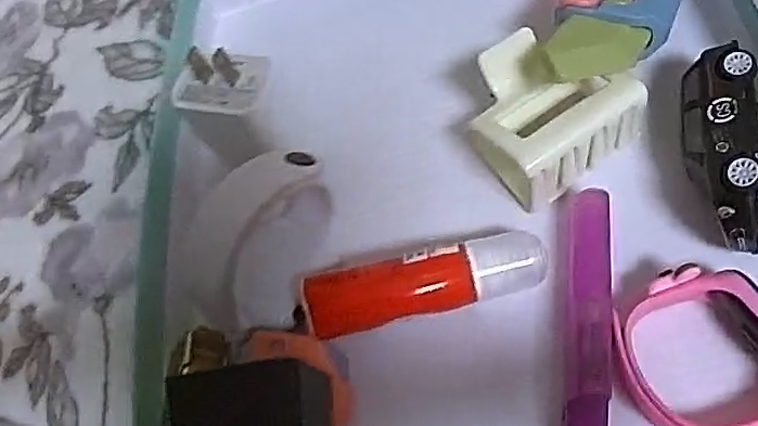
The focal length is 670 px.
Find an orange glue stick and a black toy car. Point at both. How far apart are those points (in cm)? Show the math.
Orange glue stick: pixel (420, 280), depth ≈ 20.1 cm
Black toy car: pixel (729, 138), depth ≈ 19.9 cm
Gap across the image ≈ 10.6 cm
Depth gap = 20.1 - 19.9 = 0.2 cm
Total distance = √(gap across the image² + depth gap²) = √(10.6² + 0.2²) = 10.6 cm
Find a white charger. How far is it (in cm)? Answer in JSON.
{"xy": [219, 98], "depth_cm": 22.1}
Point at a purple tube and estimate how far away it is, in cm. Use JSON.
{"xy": [583, 320], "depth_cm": 19.6}
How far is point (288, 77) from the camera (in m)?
0.275
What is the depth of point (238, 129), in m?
0.229
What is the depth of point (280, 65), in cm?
28.0
